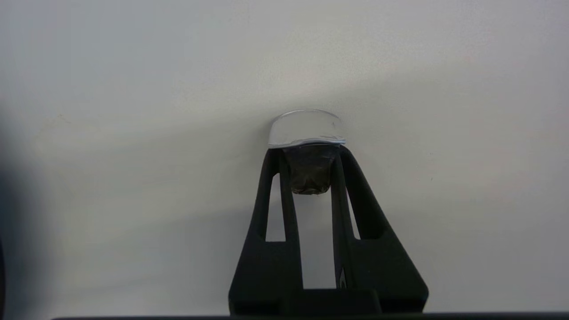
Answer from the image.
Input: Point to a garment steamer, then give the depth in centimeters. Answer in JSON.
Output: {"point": null, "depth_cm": null}
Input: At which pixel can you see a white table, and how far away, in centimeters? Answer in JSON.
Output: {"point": [133, 111], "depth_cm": 12.9}
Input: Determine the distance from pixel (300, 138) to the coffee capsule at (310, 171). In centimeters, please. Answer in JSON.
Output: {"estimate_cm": 1.4}
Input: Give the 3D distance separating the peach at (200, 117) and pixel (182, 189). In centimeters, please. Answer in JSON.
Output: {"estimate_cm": null}
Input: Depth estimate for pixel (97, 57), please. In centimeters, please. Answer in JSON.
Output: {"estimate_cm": 12.5}
